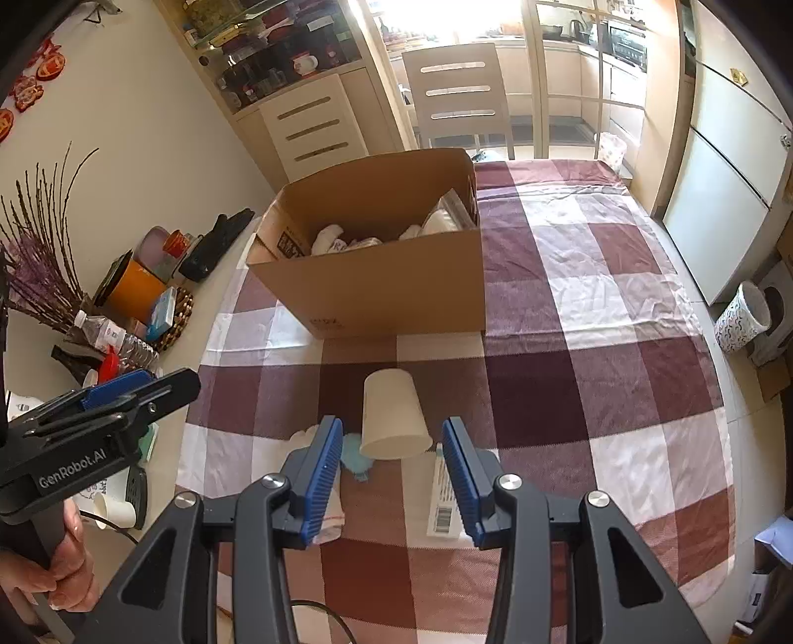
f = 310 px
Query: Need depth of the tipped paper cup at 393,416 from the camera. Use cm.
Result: 26.8 centimeters
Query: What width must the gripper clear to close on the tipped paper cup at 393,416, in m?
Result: 0.057 meters
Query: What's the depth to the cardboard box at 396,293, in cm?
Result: 29.7 centimeters
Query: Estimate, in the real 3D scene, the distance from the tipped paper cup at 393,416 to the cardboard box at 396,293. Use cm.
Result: 11.8 centimeters
